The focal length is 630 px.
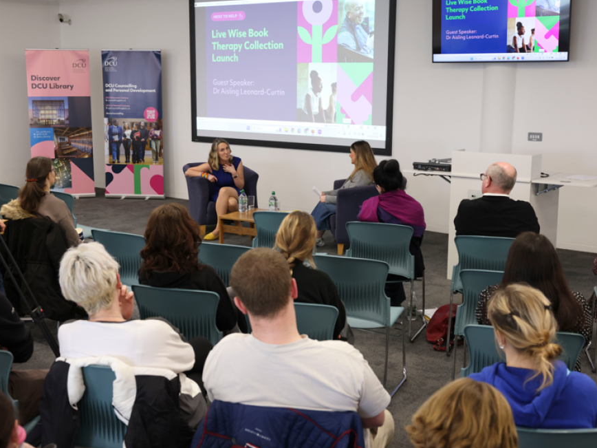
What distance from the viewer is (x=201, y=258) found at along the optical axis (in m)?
4.00

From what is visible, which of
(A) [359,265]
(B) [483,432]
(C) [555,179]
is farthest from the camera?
(C) [555,179]

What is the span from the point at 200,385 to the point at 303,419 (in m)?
0.87

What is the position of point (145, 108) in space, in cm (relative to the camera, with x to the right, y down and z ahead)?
(-234, -177, 960)

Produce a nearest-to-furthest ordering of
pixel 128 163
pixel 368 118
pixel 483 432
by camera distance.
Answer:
pixel 483 432 < pixel 368 118 < pixel 128 163

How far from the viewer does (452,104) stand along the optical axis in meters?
7.35

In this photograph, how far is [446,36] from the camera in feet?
23.1

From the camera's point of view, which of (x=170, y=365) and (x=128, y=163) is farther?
(x=128, y=163)

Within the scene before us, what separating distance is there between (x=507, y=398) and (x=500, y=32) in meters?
5.61

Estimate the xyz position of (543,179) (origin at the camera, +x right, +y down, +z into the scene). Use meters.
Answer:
(2.12, -0.38, 5.48)

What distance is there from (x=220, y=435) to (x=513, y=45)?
5936 millimetres

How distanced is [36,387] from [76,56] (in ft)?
27.1

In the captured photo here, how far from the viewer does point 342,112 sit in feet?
26.6

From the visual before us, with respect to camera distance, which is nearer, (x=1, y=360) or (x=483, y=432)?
(x=483, y=432)

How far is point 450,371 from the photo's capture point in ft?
12.5

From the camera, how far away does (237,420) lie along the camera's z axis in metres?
1.81

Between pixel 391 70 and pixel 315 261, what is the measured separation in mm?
4730

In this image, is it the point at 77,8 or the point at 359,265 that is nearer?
the point at 359,265

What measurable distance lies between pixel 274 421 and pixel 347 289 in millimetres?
1856

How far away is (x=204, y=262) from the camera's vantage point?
3.98 m

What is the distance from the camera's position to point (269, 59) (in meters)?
8.55

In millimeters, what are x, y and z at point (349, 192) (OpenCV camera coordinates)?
(499, -312, 6217)

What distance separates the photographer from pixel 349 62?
26.0ft
